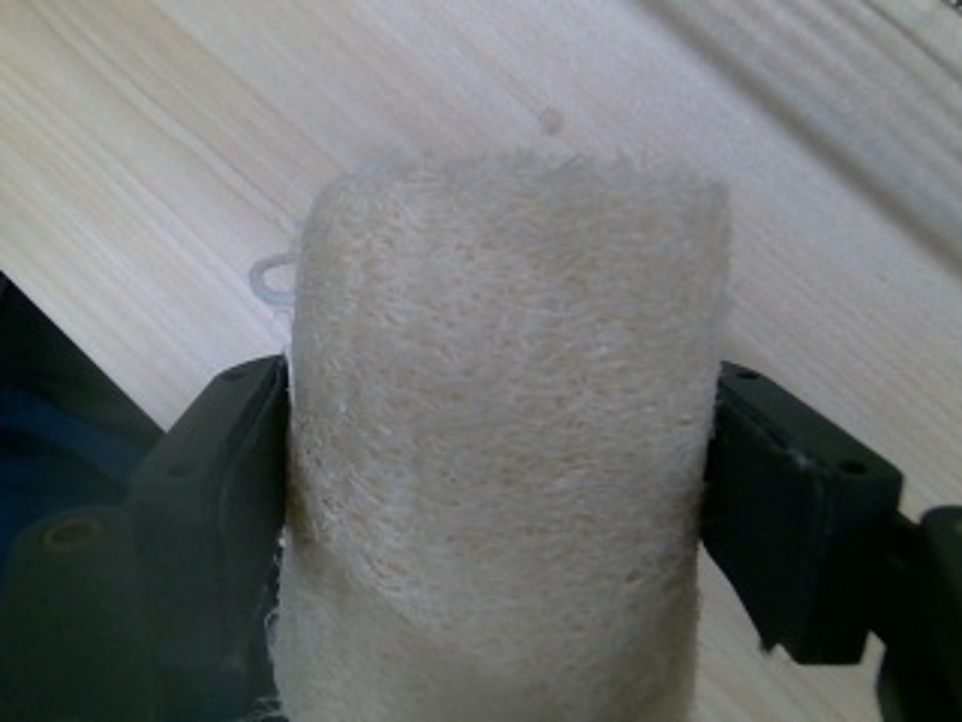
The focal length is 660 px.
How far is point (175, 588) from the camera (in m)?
0.07
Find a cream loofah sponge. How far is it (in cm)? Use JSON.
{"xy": [506, 437], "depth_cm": 7.4}
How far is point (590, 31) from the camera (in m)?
0.15
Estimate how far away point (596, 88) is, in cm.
15.3
